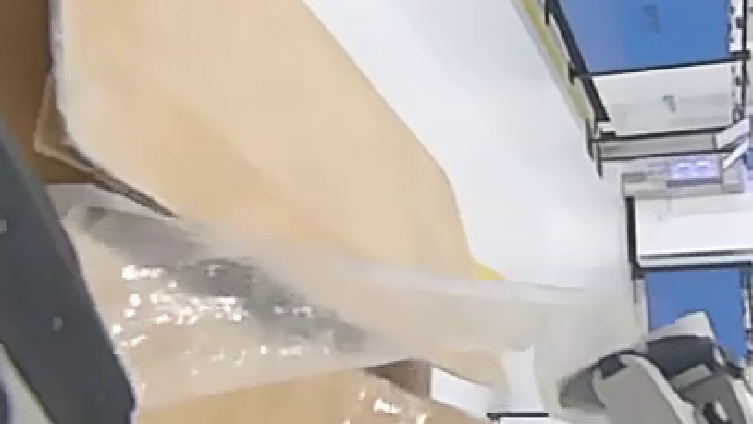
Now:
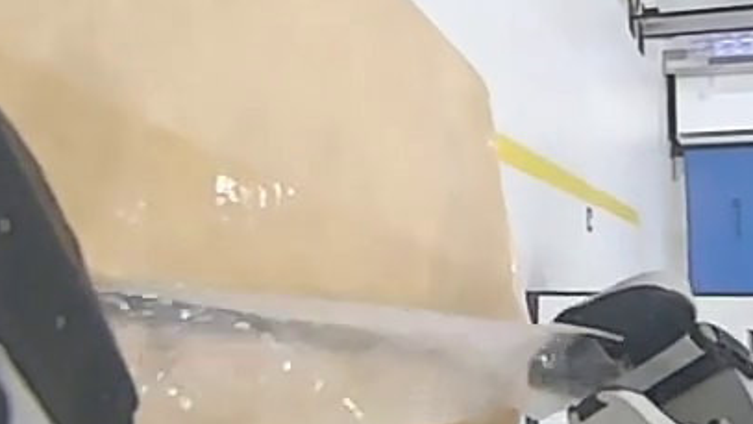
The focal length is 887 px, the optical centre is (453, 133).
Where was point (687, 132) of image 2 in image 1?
[647, 254]
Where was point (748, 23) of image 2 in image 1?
[703, 146]
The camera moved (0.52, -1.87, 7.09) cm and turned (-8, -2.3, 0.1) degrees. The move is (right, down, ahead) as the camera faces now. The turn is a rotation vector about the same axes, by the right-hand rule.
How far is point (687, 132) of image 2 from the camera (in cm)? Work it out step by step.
In image 1: (647, 254)
Lens distortion: small
Without the rotation = (647, 254) rotated by (8, 2.3, -0.1) degrees = (683, 130)
Disparity in x = 683 - 687 = -4 px, too small to triangulate
Estimated depth ≈ 577.4 cm
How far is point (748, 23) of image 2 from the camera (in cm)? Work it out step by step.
In image 1: (703, 146)
Lens distortion: small
Without the rotation = (703, 146) rotated by (8, 2.3, -0.1) degrees = (744, 20)
Disparity in x = 744 - 748 = -4 px, too small to triangulate
Estimated depth ≈ 518.2 cm
